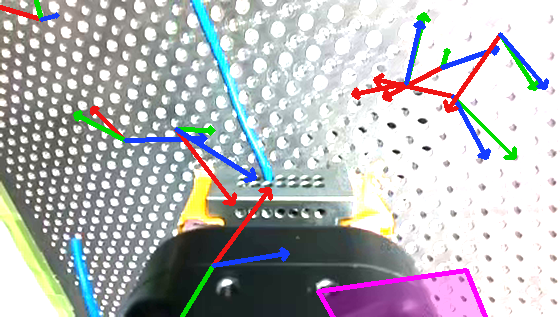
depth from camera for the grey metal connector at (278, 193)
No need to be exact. Roughly 117 millimetres
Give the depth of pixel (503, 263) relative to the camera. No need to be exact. Roughly 283 millimetres
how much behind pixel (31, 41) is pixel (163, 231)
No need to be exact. Roughly 56 millimetres
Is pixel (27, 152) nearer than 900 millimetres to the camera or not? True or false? True
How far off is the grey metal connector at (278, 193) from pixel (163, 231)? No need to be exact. Roughly 308 millimetres
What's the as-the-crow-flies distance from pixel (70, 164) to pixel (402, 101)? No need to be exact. Roughly 323 millimetres
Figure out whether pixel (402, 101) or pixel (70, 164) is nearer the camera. Pixel (402, 101)
